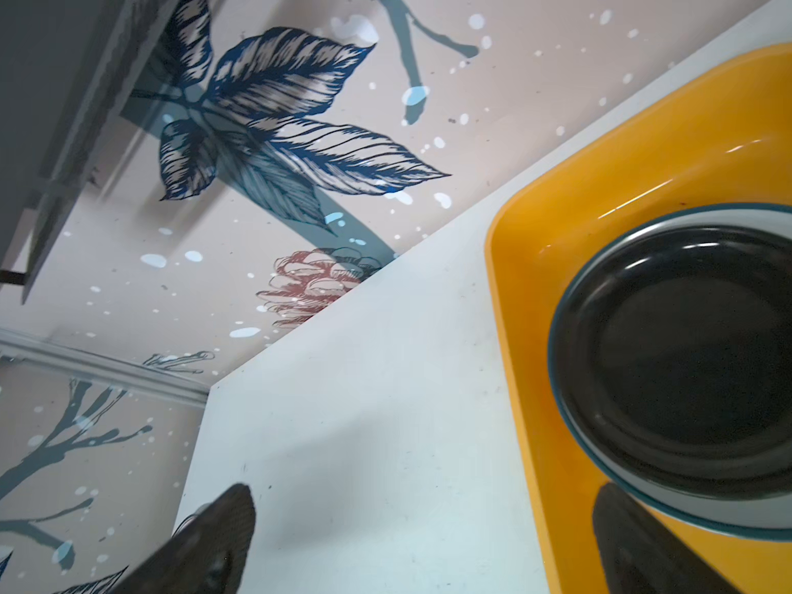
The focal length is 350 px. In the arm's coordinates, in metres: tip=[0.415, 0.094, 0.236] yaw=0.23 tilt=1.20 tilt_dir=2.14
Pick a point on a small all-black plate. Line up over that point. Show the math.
Small all-black plate: pixel (723, 363)
Going straight down, the gripper lands at: (629, 533)
Offset right in the picture ≈ 0.087 m
Offset up in the picture ≈ 0.072 m
Picture right, in the arm's axes = (cos(yaw), sin(yaw)) = (cos(0.23), sin(0.23)) = (0.974, 0.228)
Picture up, in the arm's axes = (-sin(yaw), cos(yaw)) = (-0.228, 0.974)
Move = offset right * picture right + offset up * picture up = 0.087 * (0.974, 0.228) + 0.072 * (-0.228, 0.974) = (0.068, 0.090) m
New position = tip + move = (0.415, 0.094) + (0.068, 0.090) = (0.483, 0.184) m
Distance to move = sqrt(0.068^2 + 0.090^2) = 0.113 m
Lined up before moving (within 0.02 m)? 0.113 >= 0.02, so no
